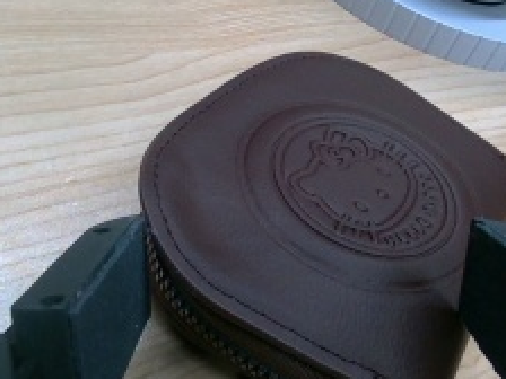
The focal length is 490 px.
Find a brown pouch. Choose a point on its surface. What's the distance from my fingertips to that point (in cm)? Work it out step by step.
Where the fingertips would meet: at (299, 253), depth ≈ 11.4 cm
Brown pouch: at (319, 181), depth ≈ 12.1 cm
Ahead = object depth - fingertip depth = 12.1 - 11.4 = 0.7 cm
Right of the fingertips ≈ 0.6 cm
Down from the fingertips ≈ -1.7 cm
Straight-line distance = √(ahead² + right² + down²) = √(0.7² + 0.6² + (-1.7)²) = 1.9 cm
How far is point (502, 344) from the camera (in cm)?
8.5
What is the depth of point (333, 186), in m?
0.121
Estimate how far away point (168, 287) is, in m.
0.096
